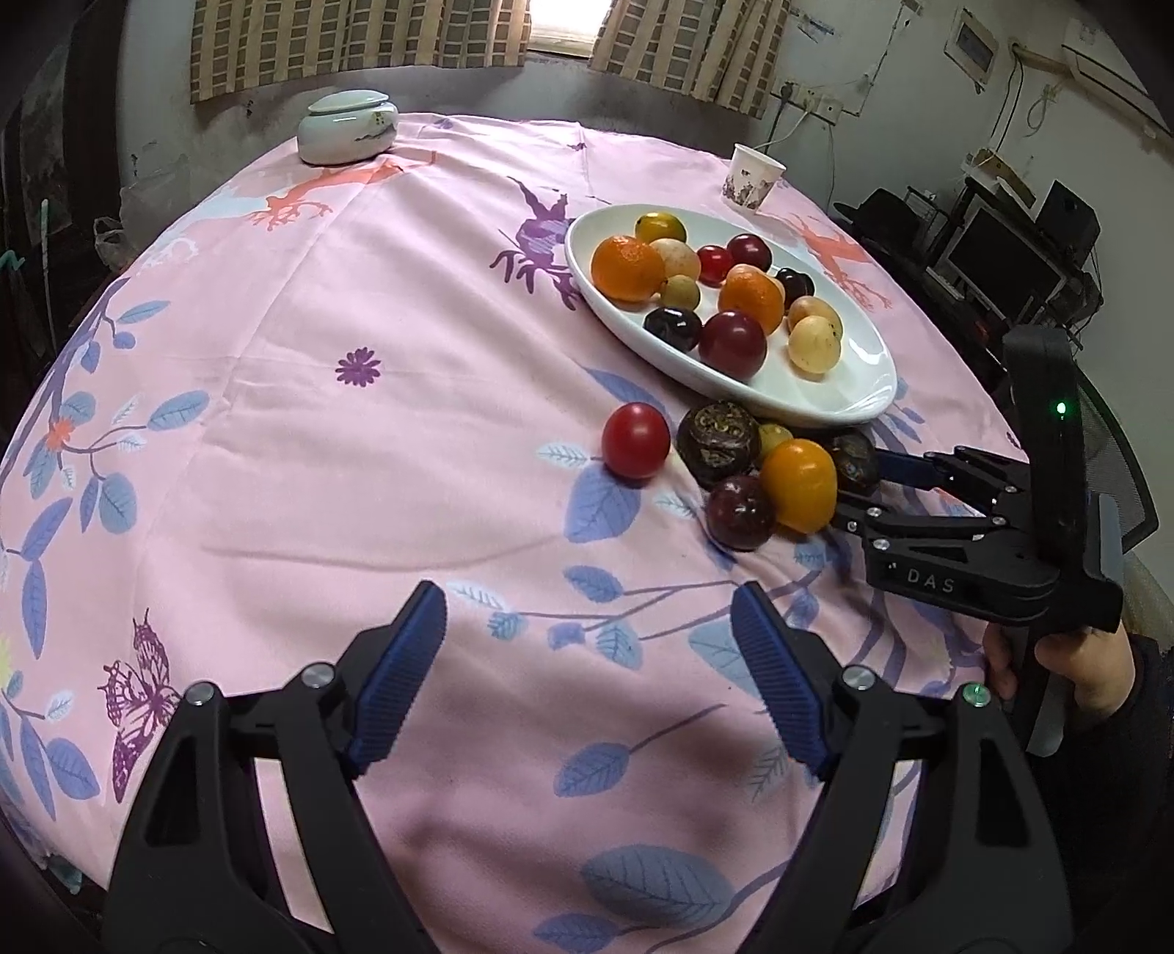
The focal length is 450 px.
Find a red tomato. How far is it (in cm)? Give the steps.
Location: (635, 441)
Edges: (617, 478), (652, 407)
Size in the image = √((652 − 617)² + (478 − 407)²) = 79 px
True size ≈ 3.4 cm
Distance from the camera = focal length × true size / size in the image = 450 × 3.4 / 79 = 19.4 cm
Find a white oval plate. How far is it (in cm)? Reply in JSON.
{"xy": [852, 360], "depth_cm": 30.2}
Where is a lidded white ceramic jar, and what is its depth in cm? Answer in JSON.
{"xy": [347, 127], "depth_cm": 36.4}
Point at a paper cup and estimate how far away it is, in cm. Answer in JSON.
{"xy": [756, 178], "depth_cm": 45.1}
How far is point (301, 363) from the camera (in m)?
0.203
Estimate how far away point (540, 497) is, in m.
0.186
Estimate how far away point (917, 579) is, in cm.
13.7
